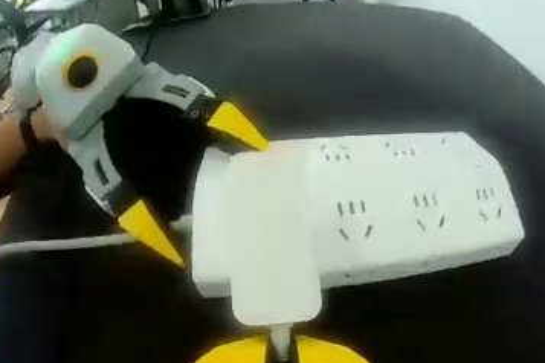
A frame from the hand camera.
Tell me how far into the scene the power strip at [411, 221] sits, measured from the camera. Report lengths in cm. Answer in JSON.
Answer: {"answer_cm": 16.7}
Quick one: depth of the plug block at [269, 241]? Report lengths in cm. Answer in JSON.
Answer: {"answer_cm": 12.1}
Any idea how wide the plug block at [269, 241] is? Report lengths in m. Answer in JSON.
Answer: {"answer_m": 0.032}
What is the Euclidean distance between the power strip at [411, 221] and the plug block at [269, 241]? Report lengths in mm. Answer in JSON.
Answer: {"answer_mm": 89}
